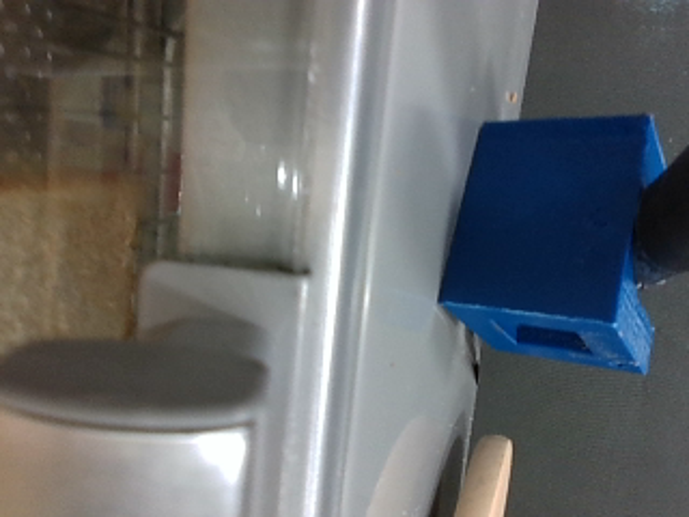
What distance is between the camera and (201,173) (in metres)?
0.09

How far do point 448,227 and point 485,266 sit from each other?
0.01 meters

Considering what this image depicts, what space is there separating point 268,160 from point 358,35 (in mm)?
21

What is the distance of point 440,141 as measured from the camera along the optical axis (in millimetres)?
134

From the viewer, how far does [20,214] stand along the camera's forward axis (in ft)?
0.52

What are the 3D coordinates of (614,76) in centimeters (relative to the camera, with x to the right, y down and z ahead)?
(15.0, -10.3, 38.3)

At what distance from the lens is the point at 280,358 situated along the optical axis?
99mm

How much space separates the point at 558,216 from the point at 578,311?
0.076 feet

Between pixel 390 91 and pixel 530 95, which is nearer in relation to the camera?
pixel 390 91

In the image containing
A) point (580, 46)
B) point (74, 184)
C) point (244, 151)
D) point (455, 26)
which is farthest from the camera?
point (580, 46)

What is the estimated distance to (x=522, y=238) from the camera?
0.15 metres

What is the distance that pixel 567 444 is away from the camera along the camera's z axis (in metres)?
0.42

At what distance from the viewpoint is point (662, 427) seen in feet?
1.31

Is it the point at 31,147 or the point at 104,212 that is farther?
the point at 31,147

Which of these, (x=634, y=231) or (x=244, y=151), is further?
(x=634, y=231)

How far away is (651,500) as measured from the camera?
1.356 feet

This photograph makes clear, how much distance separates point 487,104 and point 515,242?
0.145 feet

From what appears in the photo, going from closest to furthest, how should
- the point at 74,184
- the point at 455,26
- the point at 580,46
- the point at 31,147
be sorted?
the point at 455,26 < the point at 74,184 < the point at 31,147 < the point at 580,46

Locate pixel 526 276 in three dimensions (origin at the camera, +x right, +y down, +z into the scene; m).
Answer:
(0.038, 0.005, 0.148)

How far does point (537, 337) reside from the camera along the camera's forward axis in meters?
0.17

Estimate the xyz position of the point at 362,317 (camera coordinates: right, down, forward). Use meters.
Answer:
(0.001, 0.010, 0.106)

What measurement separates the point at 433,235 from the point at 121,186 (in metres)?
0.10

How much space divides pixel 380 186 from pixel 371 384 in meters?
0.04
